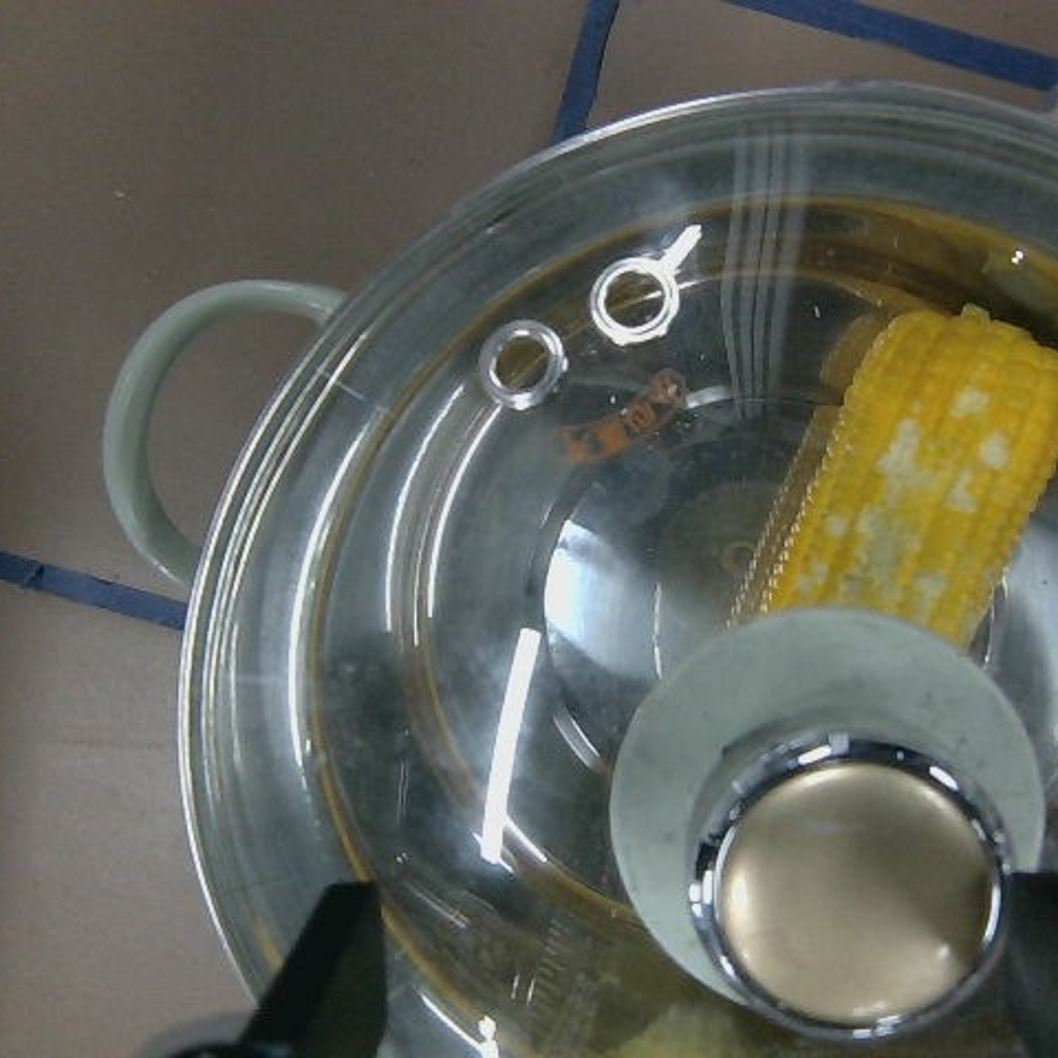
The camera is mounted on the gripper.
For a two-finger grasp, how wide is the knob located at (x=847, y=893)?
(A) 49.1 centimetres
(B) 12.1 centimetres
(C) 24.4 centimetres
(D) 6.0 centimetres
(D)
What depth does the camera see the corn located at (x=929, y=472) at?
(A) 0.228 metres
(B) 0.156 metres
(A)
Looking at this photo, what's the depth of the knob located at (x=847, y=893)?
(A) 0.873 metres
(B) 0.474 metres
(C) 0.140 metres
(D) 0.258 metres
(C)
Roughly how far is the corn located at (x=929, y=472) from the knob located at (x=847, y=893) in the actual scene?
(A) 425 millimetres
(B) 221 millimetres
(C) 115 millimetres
(C)
